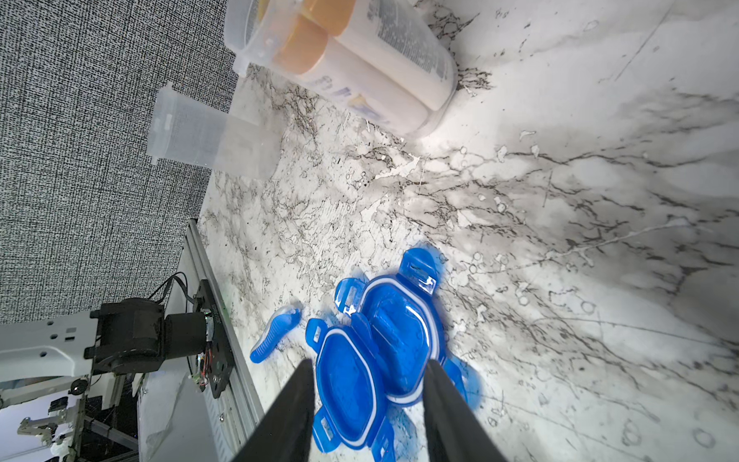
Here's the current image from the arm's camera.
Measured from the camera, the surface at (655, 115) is 13.1 centimeters away.
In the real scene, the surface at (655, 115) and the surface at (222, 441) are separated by 54.9 centimeters, point to point.
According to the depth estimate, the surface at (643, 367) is 12.7 centimeters from the camera.
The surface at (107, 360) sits 36.5 centimeters from the camera.
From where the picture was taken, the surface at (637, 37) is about 13.8 centimeters away.
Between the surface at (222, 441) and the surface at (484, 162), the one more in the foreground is the surface at (484, 162).
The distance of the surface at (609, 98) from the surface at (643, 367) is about 12.2 centimeters.
